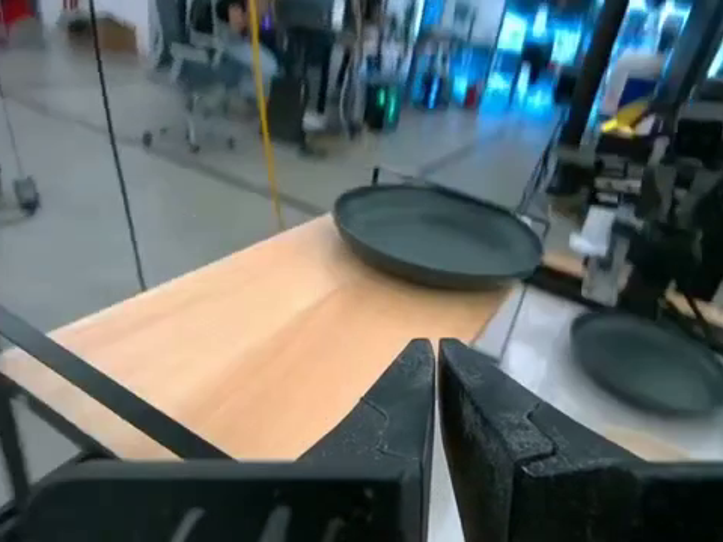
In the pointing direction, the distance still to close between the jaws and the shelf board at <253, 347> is 0.156 metres.
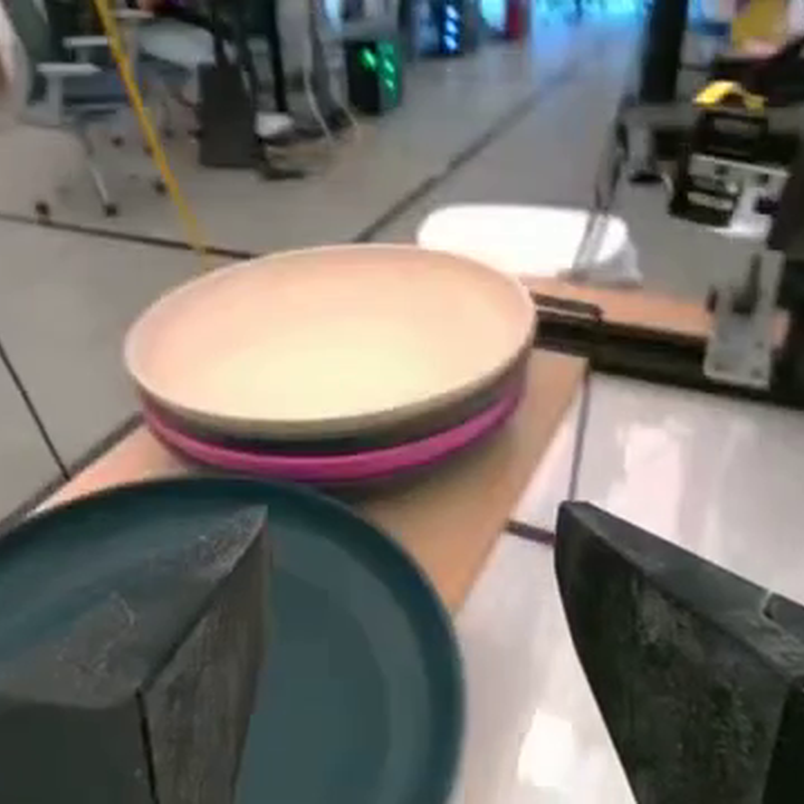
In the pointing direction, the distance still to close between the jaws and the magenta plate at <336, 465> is 0.181 metres.
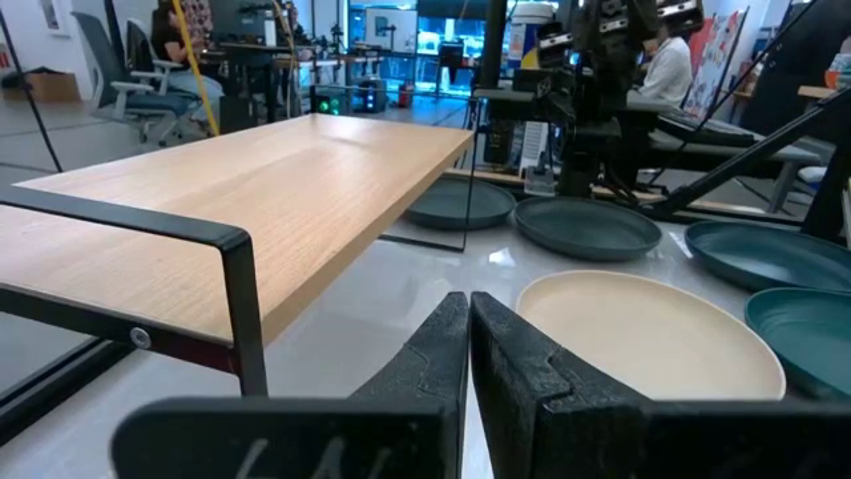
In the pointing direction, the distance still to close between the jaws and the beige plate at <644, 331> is 0.241 metres.
